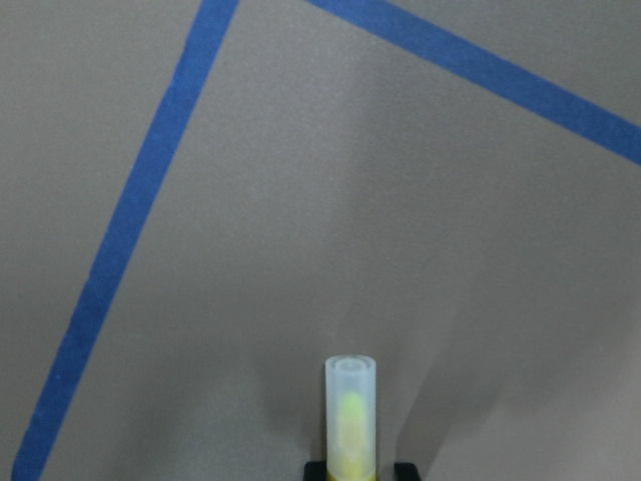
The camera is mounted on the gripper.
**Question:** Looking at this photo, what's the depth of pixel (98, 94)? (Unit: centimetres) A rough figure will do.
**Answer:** Looking through the camera, pixel (98, 94) is about 14 centimetres away.

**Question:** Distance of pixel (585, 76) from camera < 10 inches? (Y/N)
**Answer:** Y

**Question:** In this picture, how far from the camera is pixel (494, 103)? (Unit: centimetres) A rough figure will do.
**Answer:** The range from the camera to pixel (494, 103) is 14 centimetres.

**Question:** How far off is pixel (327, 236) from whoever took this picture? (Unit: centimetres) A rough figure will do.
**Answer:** The distance between the lens and pixel (327, 236) is 15 centimetres.

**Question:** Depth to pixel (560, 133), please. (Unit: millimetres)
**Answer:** The distance between the lens and pixel (560, 133) is 144 millimetres.

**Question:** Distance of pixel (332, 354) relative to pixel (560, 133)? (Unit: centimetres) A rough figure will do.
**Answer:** The 3D distance between pixel (560, 133) and pixel (332, 354) comes to 10 centimetres.

